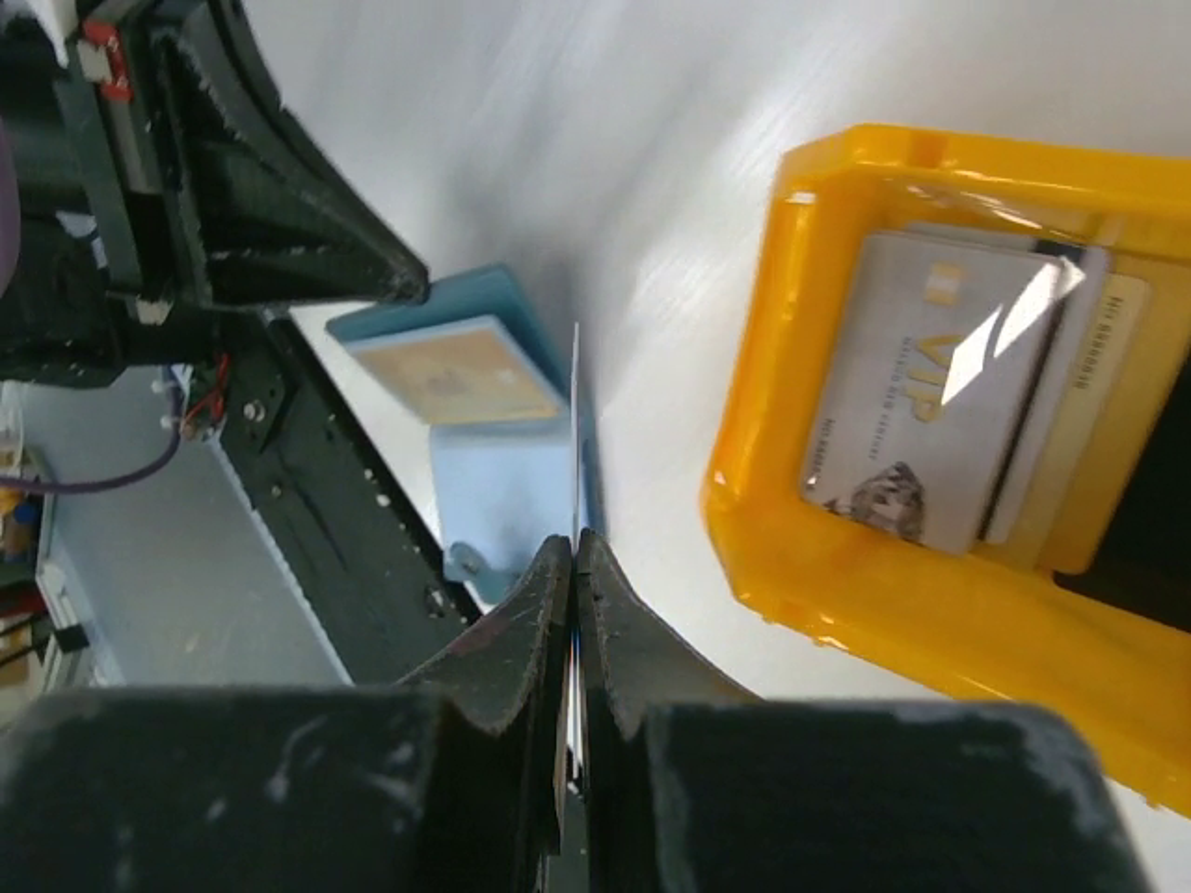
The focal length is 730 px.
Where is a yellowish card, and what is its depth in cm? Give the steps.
Pixel: (1160, 345)
Edge pixels: (1084, 570), (1163, 262)
Span in pixels = √((1163 − 1084)² + (570 − 262)²) = 318 px
Physical span ≈ 8.4 cm
Depth = focal length × physical span ÷ span in pixels = 730 × 8.4 ÷ 318 = 19.3 cm
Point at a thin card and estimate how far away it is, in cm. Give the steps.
Pixel: (940, 343)
Edge pixels: (890, 530), (966, 244)
Span in pixels = √((966 − 890)² + (530 − 244)²) = 296 px
Physical span ≈ 8.6 cm
Depth = focal length × physical span ÷ span in pixels = 730 × 8.6 ÷ 296 = 21.2 cm
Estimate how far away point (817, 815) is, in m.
0.03
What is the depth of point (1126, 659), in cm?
18.4
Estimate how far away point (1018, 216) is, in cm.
18.9
